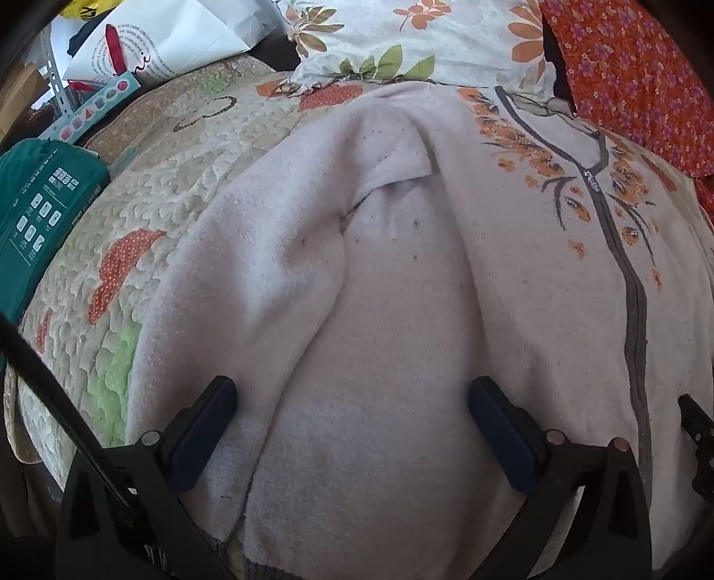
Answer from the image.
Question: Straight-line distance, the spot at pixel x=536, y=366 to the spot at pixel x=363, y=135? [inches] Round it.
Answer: 6

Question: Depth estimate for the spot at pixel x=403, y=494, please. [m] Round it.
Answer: 0.09

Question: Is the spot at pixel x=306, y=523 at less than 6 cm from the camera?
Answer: No.

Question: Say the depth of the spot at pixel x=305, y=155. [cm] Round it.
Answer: 13

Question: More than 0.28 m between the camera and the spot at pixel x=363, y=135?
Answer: No.

